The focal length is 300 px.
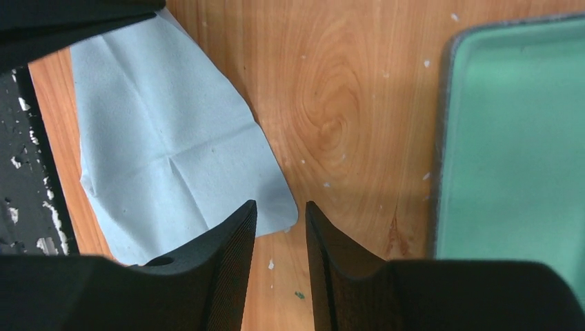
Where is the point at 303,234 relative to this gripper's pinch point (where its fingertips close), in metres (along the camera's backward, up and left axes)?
(-0.009, -0.018, -0.013)

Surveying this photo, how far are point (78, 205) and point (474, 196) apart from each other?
0.225 meters

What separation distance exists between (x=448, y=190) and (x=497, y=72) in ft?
0.169

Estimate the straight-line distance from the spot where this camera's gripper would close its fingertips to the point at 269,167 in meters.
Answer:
0.018

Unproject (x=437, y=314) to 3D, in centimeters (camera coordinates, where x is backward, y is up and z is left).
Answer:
(-2.9, -1.5, -1.5)

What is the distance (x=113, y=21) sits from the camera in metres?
0.095

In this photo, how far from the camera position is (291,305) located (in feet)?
0.581

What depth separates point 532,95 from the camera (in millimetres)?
112

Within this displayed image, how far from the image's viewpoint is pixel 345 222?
0.150 metres

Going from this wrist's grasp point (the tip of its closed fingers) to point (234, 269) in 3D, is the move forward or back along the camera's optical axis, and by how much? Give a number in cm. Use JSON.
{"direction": "back", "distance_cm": 5.3}

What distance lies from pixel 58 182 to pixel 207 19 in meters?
0.146

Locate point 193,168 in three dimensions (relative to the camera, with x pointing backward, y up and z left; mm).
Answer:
(-157, -3, 51)

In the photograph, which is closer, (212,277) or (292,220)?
(212,277)

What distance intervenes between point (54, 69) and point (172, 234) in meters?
0.110

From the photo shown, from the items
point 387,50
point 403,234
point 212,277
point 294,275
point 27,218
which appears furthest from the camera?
point 27,218

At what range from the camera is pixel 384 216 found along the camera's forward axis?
0.144 meters

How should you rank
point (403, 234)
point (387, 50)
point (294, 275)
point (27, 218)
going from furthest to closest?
point (27, 218)
point (294, 275)
point (403, 234)
point (387, 50)

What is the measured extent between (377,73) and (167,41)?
0.096 meters

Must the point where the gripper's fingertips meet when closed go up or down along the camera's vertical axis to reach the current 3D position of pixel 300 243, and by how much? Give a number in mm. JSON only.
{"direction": "down", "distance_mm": 24}

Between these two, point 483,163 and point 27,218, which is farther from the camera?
point 27,218

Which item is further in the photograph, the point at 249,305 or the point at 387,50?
the point at 249,305

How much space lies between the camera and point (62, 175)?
18.2 cm

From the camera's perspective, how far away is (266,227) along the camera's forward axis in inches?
6.35

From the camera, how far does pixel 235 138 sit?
0.482 ft

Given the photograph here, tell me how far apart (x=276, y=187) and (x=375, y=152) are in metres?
0.052

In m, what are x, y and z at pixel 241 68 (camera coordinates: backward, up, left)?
(-0.135, 0.043, 0.022)

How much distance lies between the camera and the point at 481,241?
13.7cm
